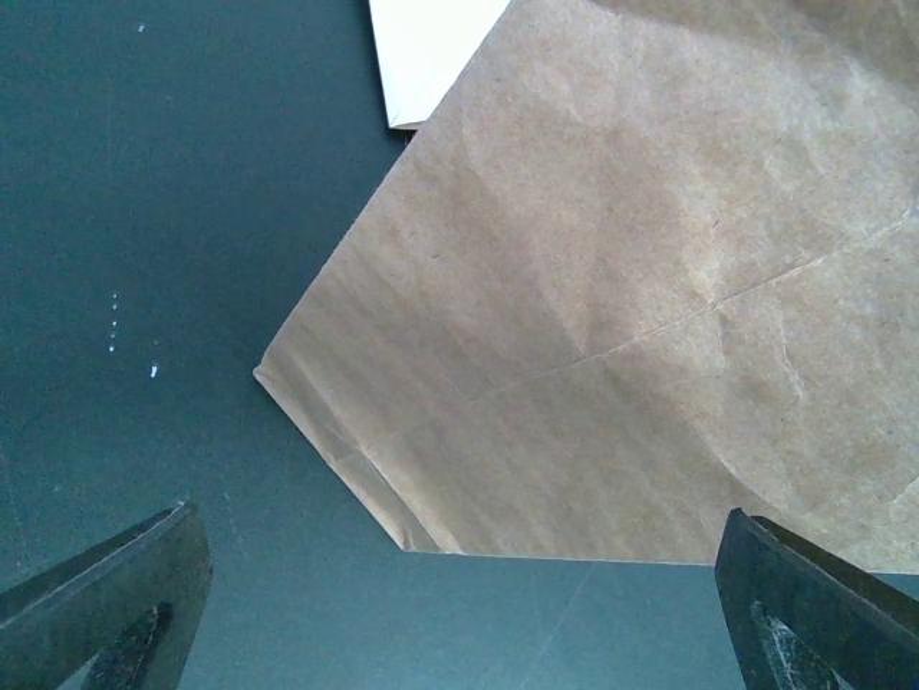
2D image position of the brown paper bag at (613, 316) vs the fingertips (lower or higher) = higher
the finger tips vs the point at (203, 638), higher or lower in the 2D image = higher
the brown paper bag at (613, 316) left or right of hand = right
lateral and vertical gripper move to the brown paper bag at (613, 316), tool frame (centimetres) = 3 right, then 3 up
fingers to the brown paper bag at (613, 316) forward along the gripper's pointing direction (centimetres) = 3
